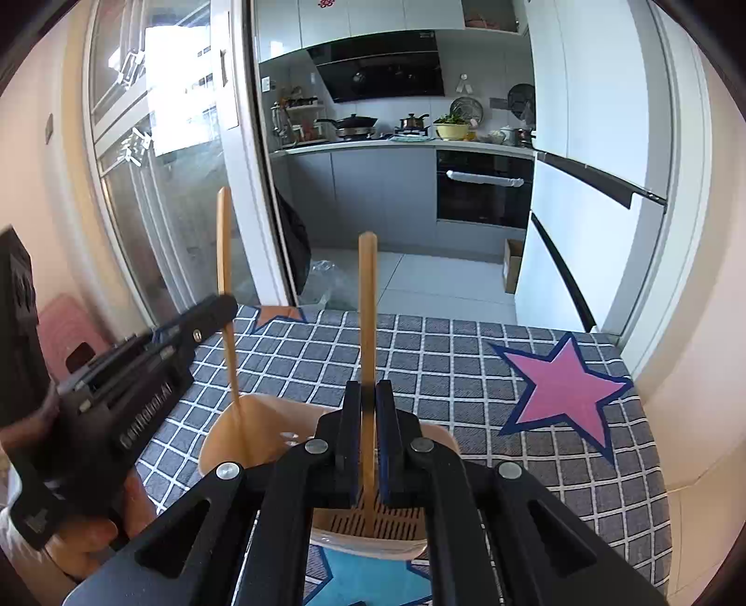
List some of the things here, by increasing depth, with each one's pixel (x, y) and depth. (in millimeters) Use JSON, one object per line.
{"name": "clear plastic bag", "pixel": [327, 285], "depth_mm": 975}
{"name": "cardboard box", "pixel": [514, 249], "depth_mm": 1404}
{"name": "yellow plant pot", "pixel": [446, 132], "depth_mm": 1442}
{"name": "black built-in oven", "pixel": [495, 189], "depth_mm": 1460}
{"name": "cooking pot", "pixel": [412, 122], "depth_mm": 1561}
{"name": "cooking pot", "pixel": [353, 121], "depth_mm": 1641}

